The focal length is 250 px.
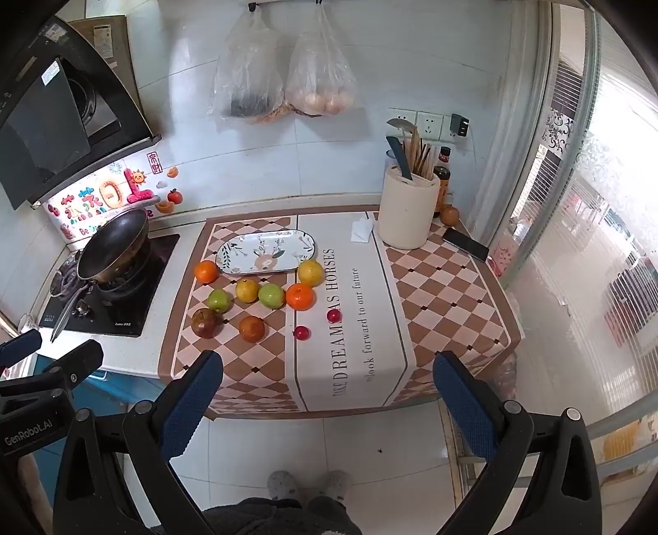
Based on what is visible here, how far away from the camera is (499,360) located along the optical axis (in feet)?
1.814

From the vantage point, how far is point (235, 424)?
1.057 m

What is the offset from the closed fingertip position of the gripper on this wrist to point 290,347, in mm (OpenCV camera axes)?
(-78, 104, 385)

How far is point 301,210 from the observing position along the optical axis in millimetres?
825

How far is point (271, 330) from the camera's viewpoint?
0.541 m

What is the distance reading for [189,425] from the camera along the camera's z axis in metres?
0.071

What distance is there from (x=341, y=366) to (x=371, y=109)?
66.3cm

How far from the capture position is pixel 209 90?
48.8 centimetres

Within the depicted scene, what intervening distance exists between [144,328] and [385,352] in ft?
1.981

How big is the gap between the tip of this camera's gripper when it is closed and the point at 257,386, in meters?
0.433

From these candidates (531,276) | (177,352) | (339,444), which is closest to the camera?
(177,352)

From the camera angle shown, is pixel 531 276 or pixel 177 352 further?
pixel 531 276

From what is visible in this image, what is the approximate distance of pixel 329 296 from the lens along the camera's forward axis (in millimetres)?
597

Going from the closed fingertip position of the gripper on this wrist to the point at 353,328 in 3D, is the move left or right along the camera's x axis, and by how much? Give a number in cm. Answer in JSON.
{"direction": "right", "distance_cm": 5.4}

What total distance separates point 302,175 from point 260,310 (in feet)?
1.436

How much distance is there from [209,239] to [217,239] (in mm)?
31

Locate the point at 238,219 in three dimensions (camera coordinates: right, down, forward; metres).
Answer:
(-0.301, -0.201, 0.804)

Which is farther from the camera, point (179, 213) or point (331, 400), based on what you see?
point (179, 213)

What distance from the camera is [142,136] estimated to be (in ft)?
1.550

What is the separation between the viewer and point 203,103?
1.687 ft

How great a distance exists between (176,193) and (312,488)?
132.5 centimetres

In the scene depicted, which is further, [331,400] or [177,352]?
[331,400]

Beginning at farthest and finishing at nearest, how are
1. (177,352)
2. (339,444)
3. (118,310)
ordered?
(339,444)
(118,310)
(177,352)

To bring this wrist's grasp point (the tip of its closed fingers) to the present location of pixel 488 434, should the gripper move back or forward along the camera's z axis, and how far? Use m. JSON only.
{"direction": "back", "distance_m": 0.072}

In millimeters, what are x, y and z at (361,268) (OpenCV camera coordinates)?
(88, -30, 652)

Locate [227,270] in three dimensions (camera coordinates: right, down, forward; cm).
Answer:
(-26.4, -2.3, 63.1)

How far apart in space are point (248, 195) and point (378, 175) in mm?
432
